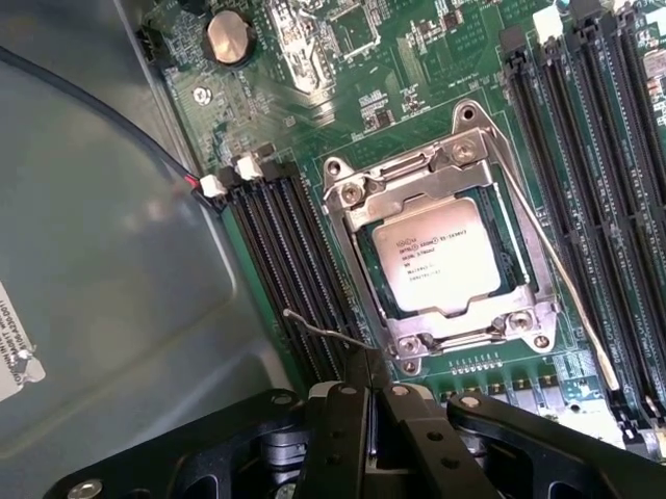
Operator: Estimate the real-world distance between the cpu seen at x=442, y=254 and the green motherboard seen at x=312, y=74. Measure in cm. Answer in a sentence.
Robot: Between the cpu seen at x=442, y=254 and the green motherboard seen at x=312, y=74, the distance is 9.1 centimetres.
Operator: The cpu seen at x=442, y=254 width in cm? Answer in a sentence.
Robot: The real-world width of the cpu seen at x=442, y=254 is close to 4.3 centimetres.
Operator: How far does the cpu seen at x=442, y=254 lie from the point of view of this shot in cm? Answer in a sentence.
Robot: From the viewpoint of this photo, the cpu seen at x=442, y=254 is 16.2 centimetres away.
Operator: What's the z-distance of the green motherboard seen at x=312, y=74 from the camera in cm? Answer in a sentence.
Robot: The green motherboard seen at x=312, y=74 is at a depth of 16.8 centimetres.
